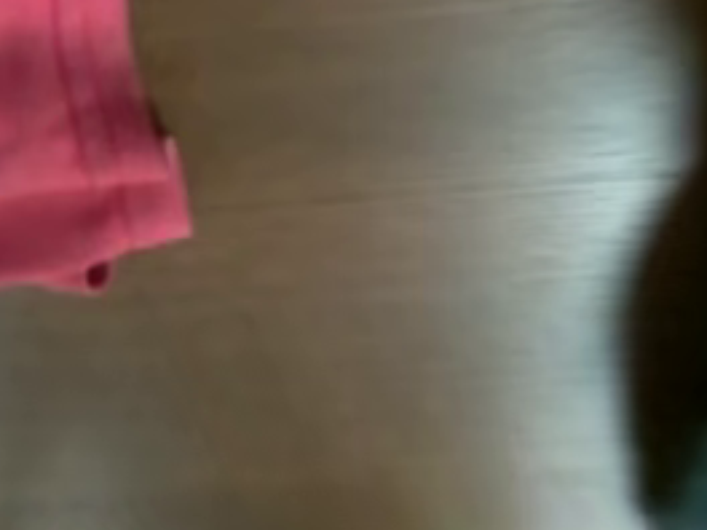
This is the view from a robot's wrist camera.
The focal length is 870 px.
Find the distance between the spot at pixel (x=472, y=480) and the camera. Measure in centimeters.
Roughly 28.1 cm
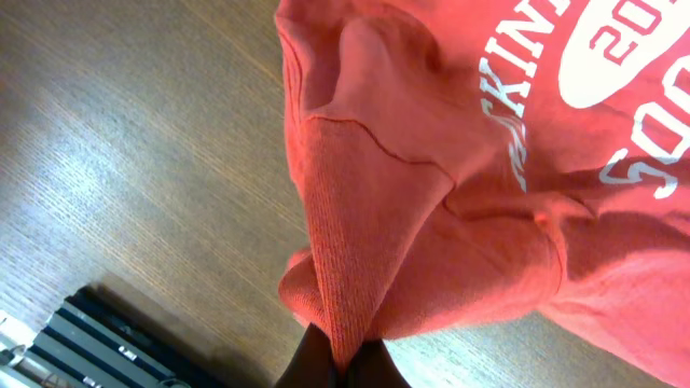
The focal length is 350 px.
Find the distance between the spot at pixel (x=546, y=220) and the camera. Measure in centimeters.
Roughly 20.5 cm
